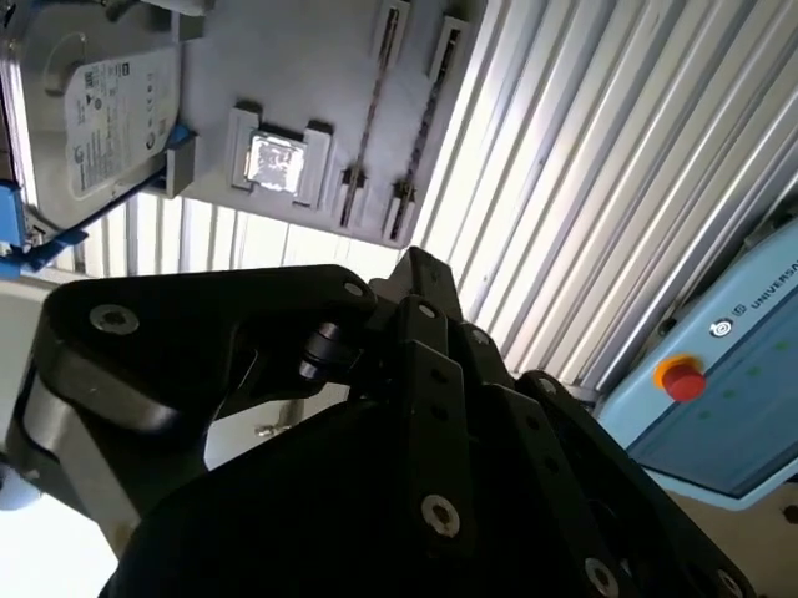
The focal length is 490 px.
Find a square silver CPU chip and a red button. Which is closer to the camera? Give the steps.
Square silver CPU chip: pixel (276, 161), depth ≈ 32.5 cm
Red button: pixel (682, 380), depth ≈ 37.7 cm
Compare the depths: 32.5 < 37.7
Closer to the camera: square silver CPU chip
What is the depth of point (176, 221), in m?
0.367
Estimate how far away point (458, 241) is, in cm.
37.7
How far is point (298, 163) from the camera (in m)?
0.327
